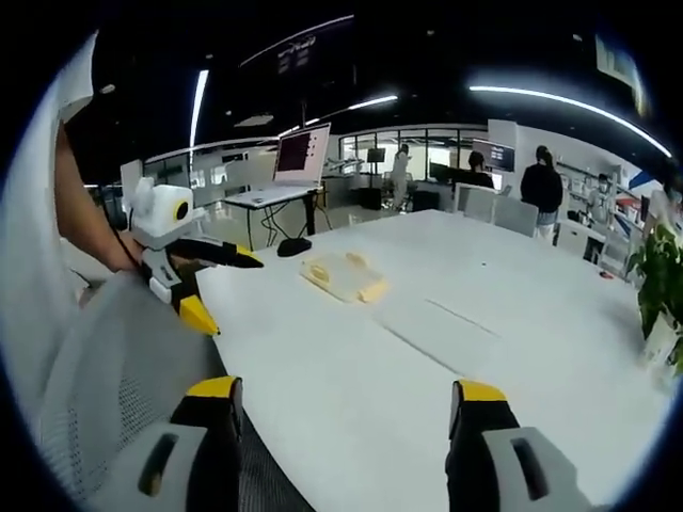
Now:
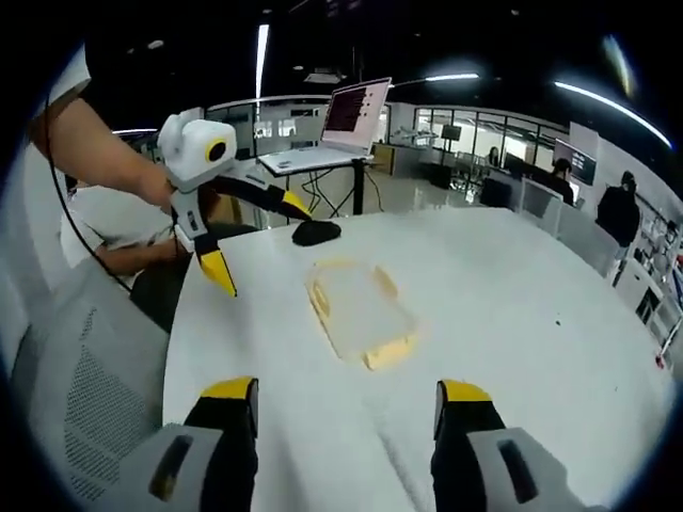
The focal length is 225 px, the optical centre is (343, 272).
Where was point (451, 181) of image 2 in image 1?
[383, 201]
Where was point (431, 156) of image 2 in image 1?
[360, 181]
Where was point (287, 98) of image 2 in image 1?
[219, 145]
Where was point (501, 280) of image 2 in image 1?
[433, 249]
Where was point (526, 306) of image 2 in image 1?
[457, 259]
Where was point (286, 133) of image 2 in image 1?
[218, 181]
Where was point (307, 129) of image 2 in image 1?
[239, 174]
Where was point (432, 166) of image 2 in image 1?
[362, 191]
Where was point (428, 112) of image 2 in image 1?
[352, 139]
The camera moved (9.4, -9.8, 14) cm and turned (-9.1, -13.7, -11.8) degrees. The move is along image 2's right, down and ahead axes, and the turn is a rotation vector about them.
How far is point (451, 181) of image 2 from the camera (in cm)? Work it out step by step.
Match in image 1: (383, 201)
Lens distortion: too large to triangulate
Depth by eye ≈ 411.2 cm
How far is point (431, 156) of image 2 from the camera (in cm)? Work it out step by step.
Match in image 1: (360, 181)
Lens distortion: too large to triangulate
Depth by eye ≈ 424.9 cm
